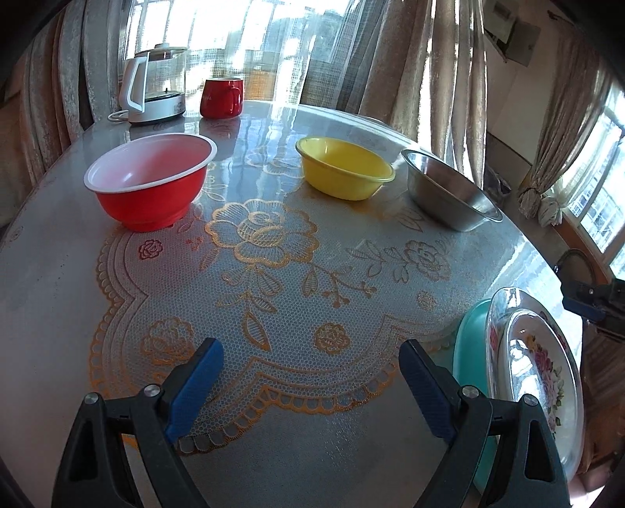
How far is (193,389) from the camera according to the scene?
0.252 ft

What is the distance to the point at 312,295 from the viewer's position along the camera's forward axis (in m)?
0.160

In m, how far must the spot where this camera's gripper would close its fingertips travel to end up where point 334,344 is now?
0.020

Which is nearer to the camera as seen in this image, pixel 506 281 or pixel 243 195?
pixel 243 195

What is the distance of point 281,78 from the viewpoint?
0.731 m

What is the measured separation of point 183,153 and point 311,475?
260 mm

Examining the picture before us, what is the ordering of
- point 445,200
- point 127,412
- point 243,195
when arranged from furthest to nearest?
point 445,200
point 243,195
point 127,412

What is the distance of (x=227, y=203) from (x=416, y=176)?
23.1 centimetres

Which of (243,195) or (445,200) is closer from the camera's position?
(243,195)

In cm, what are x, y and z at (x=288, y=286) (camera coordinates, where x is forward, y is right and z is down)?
(16.0, -1.4, 0.9)

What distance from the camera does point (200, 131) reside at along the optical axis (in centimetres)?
32.2

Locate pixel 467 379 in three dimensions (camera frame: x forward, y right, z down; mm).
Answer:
(132, 113, 77)

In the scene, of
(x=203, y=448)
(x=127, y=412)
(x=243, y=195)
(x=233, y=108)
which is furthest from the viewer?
(x=233, y=108)

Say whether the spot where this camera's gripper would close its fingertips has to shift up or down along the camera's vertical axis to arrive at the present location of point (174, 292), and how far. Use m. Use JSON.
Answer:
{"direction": "up", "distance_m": 0.022}

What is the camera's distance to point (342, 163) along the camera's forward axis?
289 millimetres

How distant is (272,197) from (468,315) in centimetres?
20.9

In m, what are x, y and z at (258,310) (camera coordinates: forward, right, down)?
(0.143, -0.031, 0.023)

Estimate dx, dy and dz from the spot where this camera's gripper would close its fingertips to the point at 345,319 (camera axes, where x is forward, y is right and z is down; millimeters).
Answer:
(24, 24, -4)

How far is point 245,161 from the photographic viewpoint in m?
0.269

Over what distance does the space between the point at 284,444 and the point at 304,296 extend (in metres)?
0.093

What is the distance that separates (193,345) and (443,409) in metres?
0.123

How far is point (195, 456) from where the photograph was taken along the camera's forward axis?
0.260 ft

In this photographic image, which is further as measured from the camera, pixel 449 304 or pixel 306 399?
pixel 449 304

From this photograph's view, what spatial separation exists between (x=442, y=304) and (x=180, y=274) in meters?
0.209

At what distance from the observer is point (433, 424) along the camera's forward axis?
6.7cm

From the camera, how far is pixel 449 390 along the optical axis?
69 mm

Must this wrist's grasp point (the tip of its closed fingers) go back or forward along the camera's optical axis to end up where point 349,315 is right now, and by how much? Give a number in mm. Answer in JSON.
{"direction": "forward", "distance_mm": 26}
